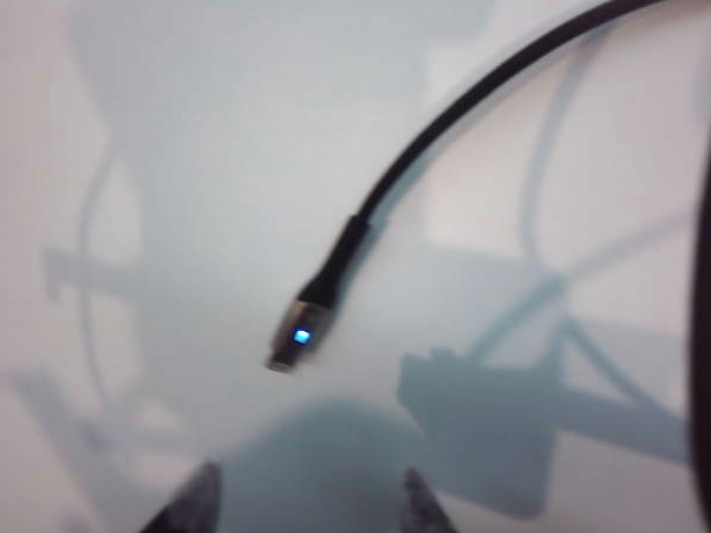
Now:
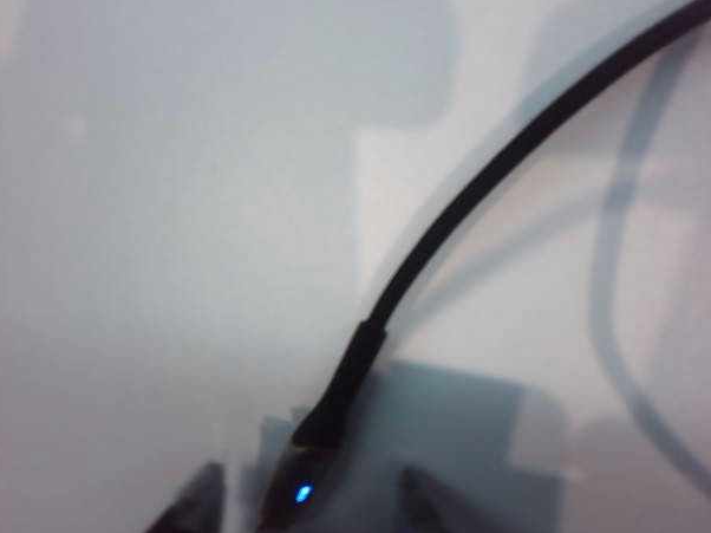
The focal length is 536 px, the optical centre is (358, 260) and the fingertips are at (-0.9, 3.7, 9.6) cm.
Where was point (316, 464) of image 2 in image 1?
[313, 316]
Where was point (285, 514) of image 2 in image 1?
[289, 352]
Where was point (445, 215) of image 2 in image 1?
[416, 143]
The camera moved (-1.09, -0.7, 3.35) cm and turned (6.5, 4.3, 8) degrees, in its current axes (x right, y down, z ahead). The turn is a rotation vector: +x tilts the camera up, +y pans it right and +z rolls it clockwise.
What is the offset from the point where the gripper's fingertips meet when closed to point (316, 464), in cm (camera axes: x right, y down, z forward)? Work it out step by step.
In image 1: (313, 316)
Lens distortion: small
Corrected for the turn = (313, 316) rotated by (-6.5, -4.3, -8) degrees = (284, 388)
Shift in y = 388 - 464 = -76 px
Pixels from centre = 388 - 260 = 128 px
Depth = (focal length * move down - pixels from centre * move ahead) / shift = (536 * (-0.7) - 128 * 3.35) / (-76) = (-375.2 - 428.8) / (-76) = -804 / (-76) = 10.6 cm
Right of the camera = (x - centre x) * depth / focal length = (316 - 358) * 10.6 / 536 = -0.8 cm
Down from the camera = (y - centre y) * depth / focal length = (464 - 260) * 10.6 / 536 = 4.0 cm
Offset = (right, down, depth) - fingertips = (-0.8, 4.0, 10.6) - (-0.9, 3.7, 9.6) = (0.1, 0.3, 1.0) cm
Would closing now pinch that exact spot? maybe
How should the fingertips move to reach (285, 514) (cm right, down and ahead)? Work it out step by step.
In image 1: (289, 352)
Lens distortion: small
Corrected for the turn = (289, 352) rotated by (-6.5, -4.3, -8) degrees = (264, 430)
Shift in y = 430 - 514 = -84 px
Pixels from centre = 430 - 260 = 170 px
Depth = (focal length * move down - pixels from centre * move ahead) / shift = (536 * (-0.7) - 170 * 3.35) / (-84) = (-375.2 - 569.5) / (-84) = -944.7 / (-84) = 11.2 cm
Right of the camera = (x - centre x) * depth / focal length = (285 - 358) * 11.2 / 536 = -1.5 cm
Down from the camera = (y - centre y) * depth / focal length = (514 - 260) * 11.2 / 536 = 5.3 cm
Offset = (right, down, depth) - fingertips = (-1.5, 5.3, 11.2) - (-0.9, 3.7, 9.6) = (-0.6, 1.6, 1.6) cm
Would closing now pinch that exact spot? no
